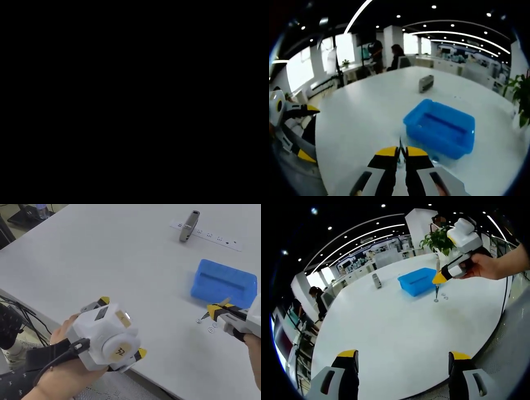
Is the washers at pixel (436, 300) further back in the scene than the spot at (385, 347)?
A) Yes
B) No
A)
Camera-to-spot at (383, 246) range?
A) 4352mm
B) 2742mm
A)
The spot at (433, 344) — depth?
A) 68mm
B) 287mm
C) 110mm
D) 177mm
D)
Which is more close to camera, the spot at (394, 307) or the spot at (405, 245)?
A) the spot at (405, 245)
B) the spot at (394, 307)
B)
From the camera, how far is the spot at (452, 263)?
A) 250mm
B) 160mm
B)
What depth does the camera see the spot at (427, 264) at?
A) 296mm
B) 595mm
B)
how far is it the washers at pixel (436, 300) to the spot at (433, 344)
A) 155mm
B) 264mm
A)
